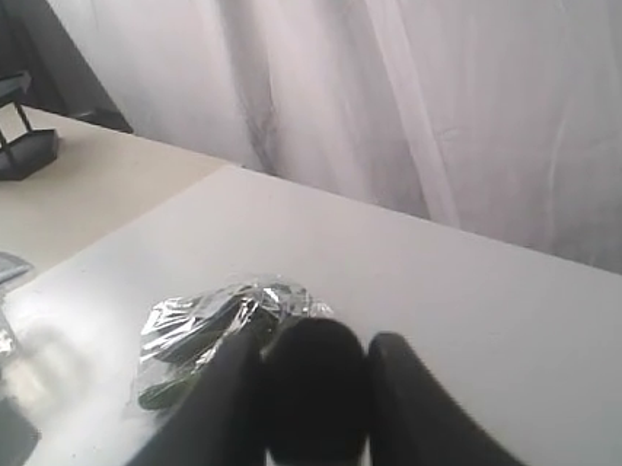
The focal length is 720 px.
**Question:** Camera-to-spot at [227, 67] range in mm?
**Answer:** The camera is separated from the spot at [227, 67] by 1372 millimetres.

**Question:** What is the depth value of the spot at [82, 185] in mm?
**Answer:** From where the picture was taken, the spot at [82, 185] is about 1286 millimetres away.

**Question:** What's the camera depth reading for the spot at [193, 267] in mm?
**Answer:** The spot at [193, 267] lies at roughly 915 millimetres from the camera.

**Question:** Which object lies further away from the lens, the spot at [262, 66] or the spot at [268, 223]?
**Answer:** Given the spot at [262, 66] and the spot at [268, 223], the farther one from the lens is the spot at [262, 66].

**Question:** Give the depth of the spot at [455, 115] relative to the camera. (Unit: mm)
**Answer:** Judging by eye, the spot at [455, 115] is 943 millimetres from the camera.

